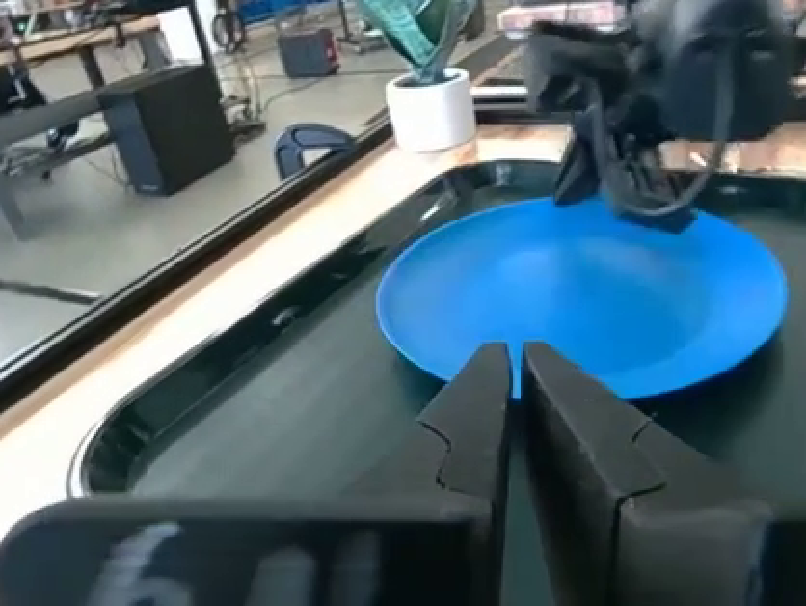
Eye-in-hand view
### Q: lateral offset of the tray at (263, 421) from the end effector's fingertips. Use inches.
left 4.7 inches

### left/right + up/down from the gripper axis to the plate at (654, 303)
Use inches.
right 4.2 inches / down 3.9 inches

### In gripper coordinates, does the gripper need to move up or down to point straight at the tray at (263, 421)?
down

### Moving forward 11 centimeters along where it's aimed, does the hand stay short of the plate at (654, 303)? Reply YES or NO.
YES

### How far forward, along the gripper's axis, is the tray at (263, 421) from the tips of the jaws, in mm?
193 millimeters

